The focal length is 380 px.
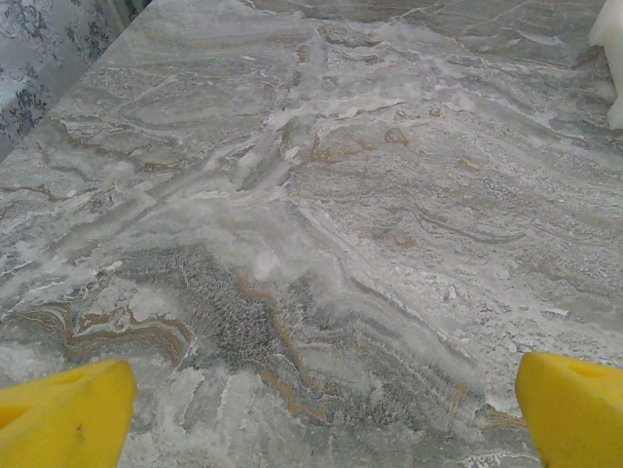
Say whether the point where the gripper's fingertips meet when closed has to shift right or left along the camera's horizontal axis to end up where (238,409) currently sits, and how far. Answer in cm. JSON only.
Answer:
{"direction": "left", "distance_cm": 3.0}

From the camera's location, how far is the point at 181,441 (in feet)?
0.44

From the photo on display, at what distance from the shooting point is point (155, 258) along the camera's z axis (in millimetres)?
182

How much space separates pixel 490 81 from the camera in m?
0.25

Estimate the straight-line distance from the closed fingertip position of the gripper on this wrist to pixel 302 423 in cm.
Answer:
5.4

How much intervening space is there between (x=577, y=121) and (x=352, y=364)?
0.20m

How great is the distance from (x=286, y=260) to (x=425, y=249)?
0.06 metres

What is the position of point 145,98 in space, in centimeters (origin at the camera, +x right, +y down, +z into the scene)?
(-11.8, -9.4, 26.3)

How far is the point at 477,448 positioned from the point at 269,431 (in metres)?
0.07

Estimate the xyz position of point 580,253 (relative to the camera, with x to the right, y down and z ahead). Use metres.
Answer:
(0.118, 0.009, 0.169)

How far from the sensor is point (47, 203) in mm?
209

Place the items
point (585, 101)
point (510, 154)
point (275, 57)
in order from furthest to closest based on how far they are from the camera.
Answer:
point (275, 57)
point (585, 101)
point (510, 154)

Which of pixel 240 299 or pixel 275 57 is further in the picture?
pixel 275 57

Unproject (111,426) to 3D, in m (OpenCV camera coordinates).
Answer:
(-0.046, 0.043, 0.086)

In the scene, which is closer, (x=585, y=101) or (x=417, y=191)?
(x=417, y=191)

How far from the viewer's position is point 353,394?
5.54 inches

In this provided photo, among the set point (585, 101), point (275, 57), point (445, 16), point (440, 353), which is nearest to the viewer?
point (440, 353)

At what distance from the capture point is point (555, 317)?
0.15 metres

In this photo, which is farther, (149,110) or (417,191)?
(149,110)

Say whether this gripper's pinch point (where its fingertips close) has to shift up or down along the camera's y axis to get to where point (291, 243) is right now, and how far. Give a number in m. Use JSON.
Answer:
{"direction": "up", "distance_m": 0.031}

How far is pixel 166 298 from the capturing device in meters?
0.17

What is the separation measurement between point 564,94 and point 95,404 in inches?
11.23

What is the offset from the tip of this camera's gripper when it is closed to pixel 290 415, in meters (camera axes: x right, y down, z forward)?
(-0.011, 0.030, 0.045)

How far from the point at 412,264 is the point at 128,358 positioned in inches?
4.96

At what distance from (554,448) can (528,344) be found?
7.4 cm

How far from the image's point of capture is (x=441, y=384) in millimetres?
141

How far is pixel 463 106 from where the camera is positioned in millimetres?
236
